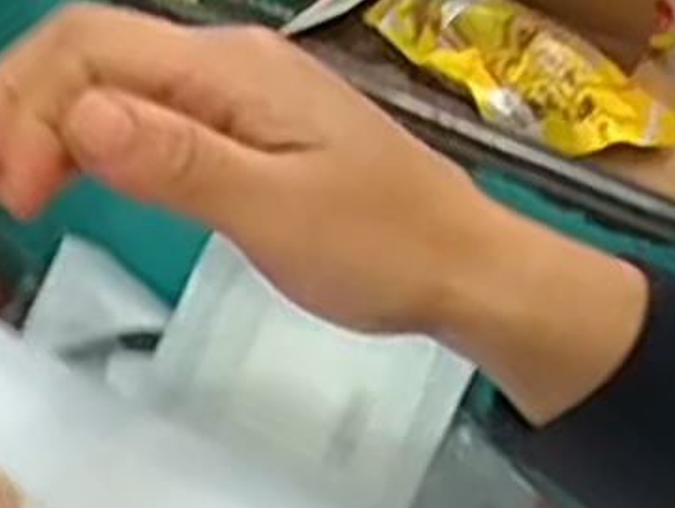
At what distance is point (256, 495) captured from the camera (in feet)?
1.721

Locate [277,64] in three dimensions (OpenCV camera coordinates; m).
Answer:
(-0.014, -0.043, 0.333)

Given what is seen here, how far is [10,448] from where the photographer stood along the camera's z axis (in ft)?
1.755

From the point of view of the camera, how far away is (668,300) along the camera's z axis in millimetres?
374

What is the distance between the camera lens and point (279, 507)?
0.519 meters

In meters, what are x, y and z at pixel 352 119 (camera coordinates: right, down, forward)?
(0.003, -0.031, 0.335)

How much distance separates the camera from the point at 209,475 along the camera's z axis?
0.537 metres

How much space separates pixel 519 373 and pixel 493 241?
4.3cm

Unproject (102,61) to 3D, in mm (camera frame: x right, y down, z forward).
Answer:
(-53, -43, 330)

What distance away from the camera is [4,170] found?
333 mm

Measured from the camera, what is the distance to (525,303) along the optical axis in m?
0.345

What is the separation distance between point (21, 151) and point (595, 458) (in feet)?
0.580

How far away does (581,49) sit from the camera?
1418 mm

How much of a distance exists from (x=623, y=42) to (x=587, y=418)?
125.8 cm

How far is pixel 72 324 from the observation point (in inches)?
27.19

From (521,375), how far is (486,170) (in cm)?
19.6
